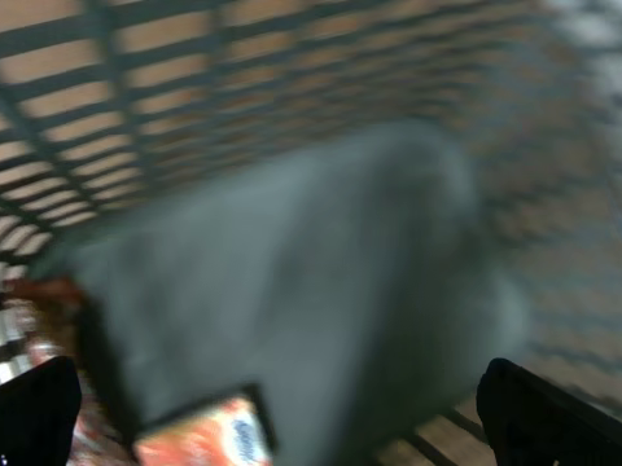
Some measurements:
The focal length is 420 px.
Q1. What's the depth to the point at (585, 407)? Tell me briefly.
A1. 7.4 cm or so.

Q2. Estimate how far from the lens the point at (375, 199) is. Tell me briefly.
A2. Roughly 33.8 cm from the viewpoint.

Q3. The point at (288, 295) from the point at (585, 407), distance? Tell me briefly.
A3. Around 24.3 cm, point to point.

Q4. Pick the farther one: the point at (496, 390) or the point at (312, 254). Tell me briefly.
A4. The point at (312, 254).

